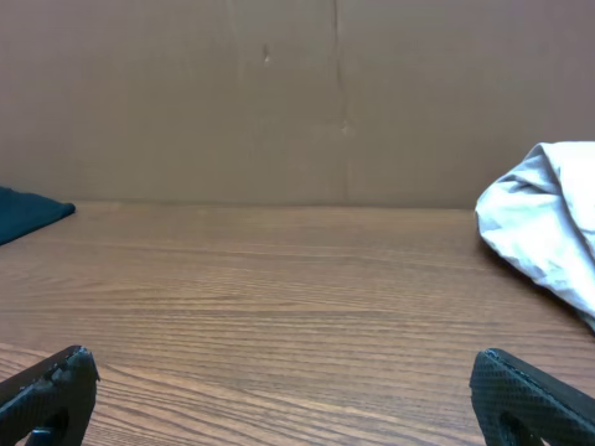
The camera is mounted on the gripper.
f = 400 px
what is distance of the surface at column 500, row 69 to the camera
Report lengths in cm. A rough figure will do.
51 centimetres
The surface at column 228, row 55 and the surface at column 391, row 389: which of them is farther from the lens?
The surface at column 228, row 55
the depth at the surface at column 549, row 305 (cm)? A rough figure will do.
39 centimetres
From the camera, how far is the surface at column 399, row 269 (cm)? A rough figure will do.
47 centimetres
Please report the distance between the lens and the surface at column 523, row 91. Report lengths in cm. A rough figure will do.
51 centimetres
